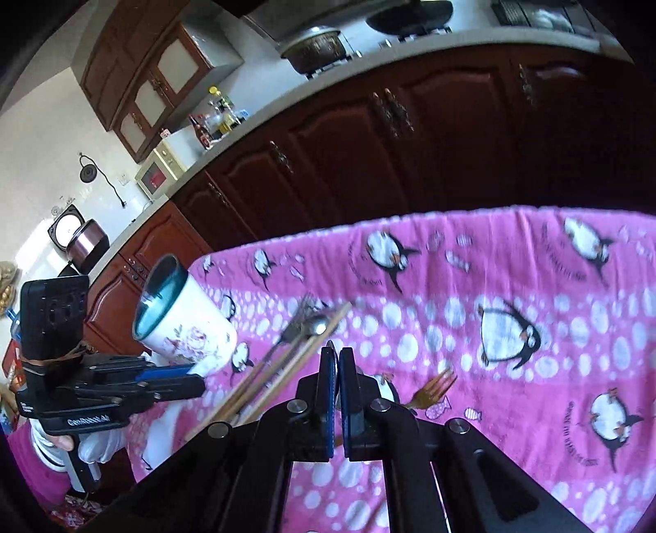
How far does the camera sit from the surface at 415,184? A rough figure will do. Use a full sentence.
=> The surface at 415,184 has a depth from the camera of 74 centimeters.
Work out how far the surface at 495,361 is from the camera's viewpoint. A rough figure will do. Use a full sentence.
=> The camera sees the surface at 495,361 at a depth of 15 centimeters.
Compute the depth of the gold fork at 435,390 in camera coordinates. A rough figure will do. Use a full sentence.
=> Relative to the camera, the gold fork at 435,390 sits at a depth of 17 centimeters.
